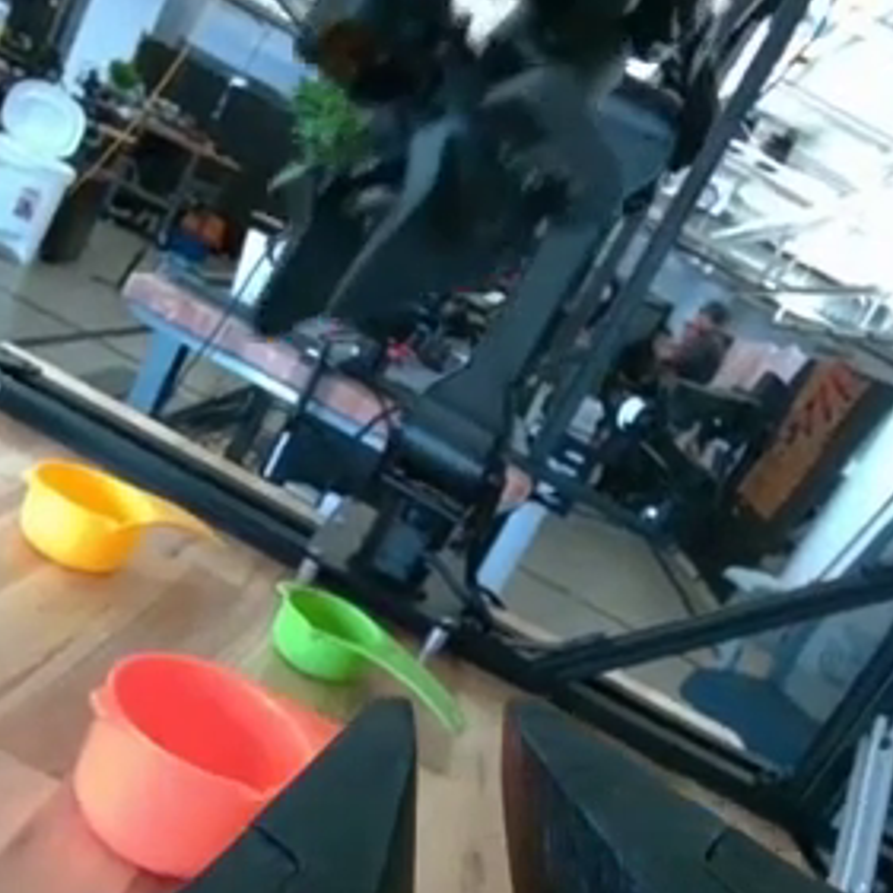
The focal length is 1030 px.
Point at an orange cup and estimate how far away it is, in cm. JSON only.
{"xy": [182, 770], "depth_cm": 36.5}
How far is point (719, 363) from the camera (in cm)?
453.8
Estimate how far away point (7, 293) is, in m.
4.180
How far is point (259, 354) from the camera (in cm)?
182.4
